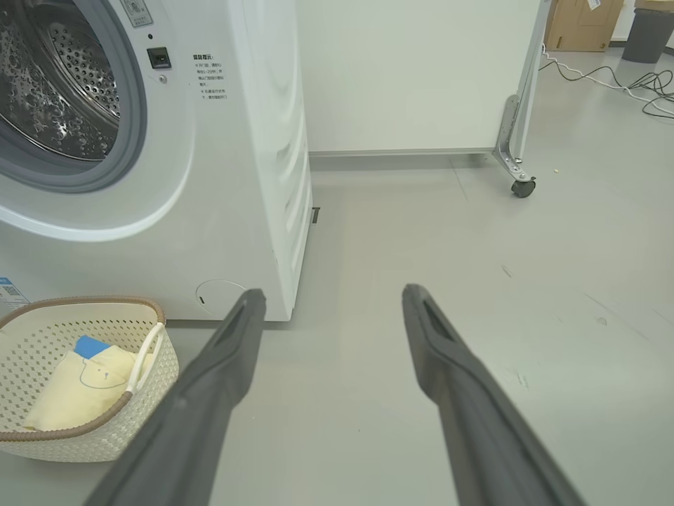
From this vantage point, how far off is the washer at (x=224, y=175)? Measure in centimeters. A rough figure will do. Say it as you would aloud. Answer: forty-five centimetres
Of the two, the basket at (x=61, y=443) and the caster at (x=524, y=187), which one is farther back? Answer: the caster
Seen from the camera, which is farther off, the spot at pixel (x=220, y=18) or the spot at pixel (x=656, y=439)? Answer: the spot at pixel (x=656, y=439)
